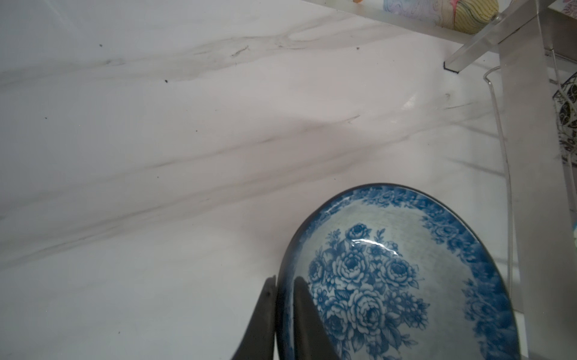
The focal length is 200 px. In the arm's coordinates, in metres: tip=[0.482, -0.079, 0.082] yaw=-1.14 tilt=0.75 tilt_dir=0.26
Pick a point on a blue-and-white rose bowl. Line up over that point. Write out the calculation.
Blue-and-white rose bowl: pixel (389, 280)
Going straight down, the gripper lands at: (286, 289)
Error right in the image ≈ 0.077 m
Error up in the image ≈ -0.005 m (measured in the arm's xy plane; from this camera angle, the point appears above the landing spot)
Image right, in the arm's axes = (cos(yaw), sin(yaw)) = (cos(-1.14), sin(-1.14)) = (0.418, -0.909)
Image up, in the arm's axes = (-sin(yaw), cos(yaw)) = (0.909, 0.418)
Move = error right × image right + error up × image up = 0.077 × (0.418, -0.909) + (-0.005) × (0.909, 0.418) = (0.028, -0.072) m
Goal = tip + move = (0.482, -0.079) + (0.028, -0.072) = (0.510, -0.151) m
Length of the move = √(0.028² + (-0.072)²) = 0.077 m
Lined up before the move (within 0.02 m)? 0.077 ≥ 0.02, so no
